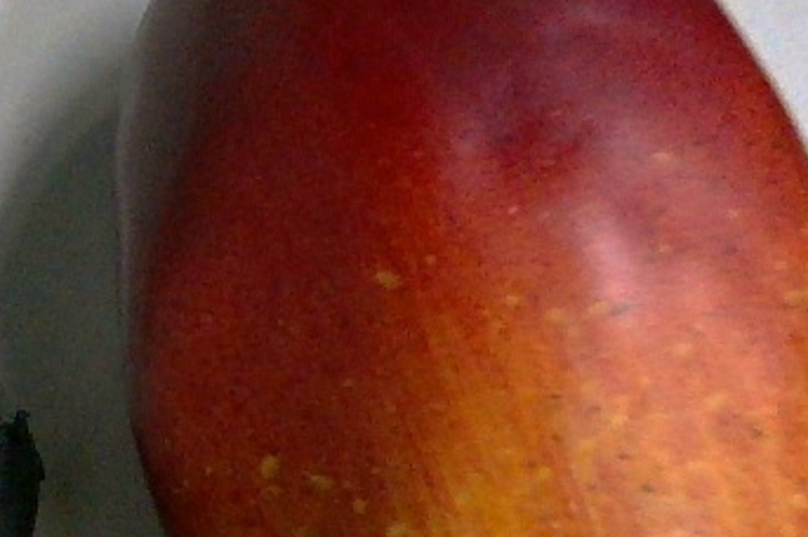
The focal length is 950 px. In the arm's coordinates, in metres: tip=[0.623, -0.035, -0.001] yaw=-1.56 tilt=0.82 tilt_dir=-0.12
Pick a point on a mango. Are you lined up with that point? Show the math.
Mango: at (521, 316)
Where the gripper would land if it went straight down: (414, 432)
Gap right in the picture ≈ -0.002 m
Gap up in the picture ≈ 0.004 m
Picture right, in the arm's axes = (cos(yaw), sin(yaw)) = (cos(-1.56), sin(-1.56)) = (0.011, -1.000)
Picture up, in the arm's axes = (-sin(yaw), cos(yaw)) = (1.000, 0.011)
Move = gap right * picture right + gap up * picture up = -0.002 * (0.011, -1.000) + 0.004 * (1.000, 0.011) = (0.004, 0.002) m
Goal = tip + move = (0.623, -0.035) + (0.004, 0.002) = (0.627, -0.033) m
Length of the move = sqrt(0.004^2 + 0.002^2) = 0.004 m
Lined up (within 0.02 m)? 0.004 < 0.02, so yes
